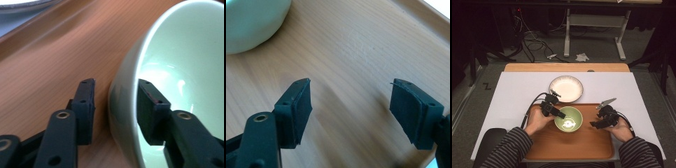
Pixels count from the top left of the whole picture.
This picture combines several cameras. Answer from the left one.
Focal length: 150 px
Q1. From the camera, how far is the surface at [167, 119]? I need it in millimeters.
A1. Approx. 78 mm.

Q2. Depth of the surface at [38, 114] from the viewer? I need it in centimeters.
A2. Approx. 11.4 cm.

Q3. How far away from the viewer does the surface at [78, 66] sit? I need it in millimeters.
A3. Approx. 143 mm.

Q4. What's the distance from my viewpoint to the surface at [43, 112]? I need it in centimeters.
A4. Approx. 11.7 cm.

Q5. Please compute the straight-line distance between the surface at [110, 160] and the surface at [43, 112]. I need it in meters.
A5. Approx. 0.077 m.

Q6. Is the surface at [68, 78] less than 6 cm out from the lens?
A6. No.

